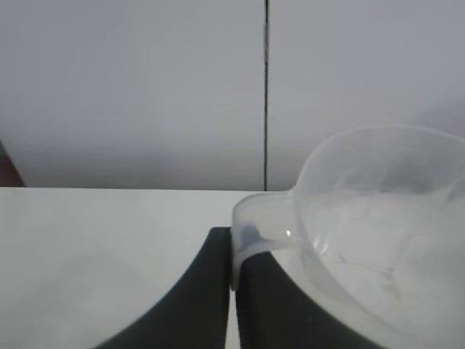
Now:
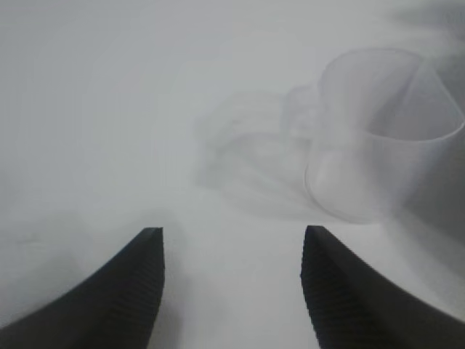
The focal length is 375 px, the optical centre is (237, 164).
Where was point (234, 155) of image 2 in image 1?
out of view
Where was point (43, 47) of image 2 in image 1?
[90, 265]
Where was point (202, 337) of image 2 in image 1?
out of view
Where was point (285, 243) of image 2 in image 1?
out of view
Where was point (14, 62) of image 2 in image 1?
[63, 285]
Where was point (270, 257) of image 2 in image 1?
out of view
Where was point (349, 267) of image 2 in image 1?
on the gripper
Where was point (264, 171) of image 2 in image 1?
out of view
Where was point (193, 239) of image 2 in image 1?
out of view
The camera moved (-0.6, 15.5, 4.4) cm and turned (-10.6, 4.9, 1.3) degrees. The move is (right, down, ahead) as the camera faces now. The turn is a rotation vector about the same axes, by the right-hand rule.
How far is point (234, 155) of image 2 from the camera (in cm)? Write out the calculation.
Same point in image 1: out of view, so can't triangulate
Depth by eye: about 28.2 cm
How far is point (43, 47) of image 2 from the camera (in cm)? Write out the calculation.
Same point in image 1: (90, 265)
Lens distortion: small
Without the rotation = (90, 265) rotated by (10.6, -4.9, -1.3) degrees = (59, 199)
Parallax in y = 199 - 47 = 152 px
Pixels from centre = 199 - 164 = 35 px
Depth = (focal length * move down - pixels from centre * move ahead) / parallax = (375 * 15.5 - 35 * 4.4) / 152 = (5812.5 - 154) / 152 = 5658.5 / 152 = 37.2 cm
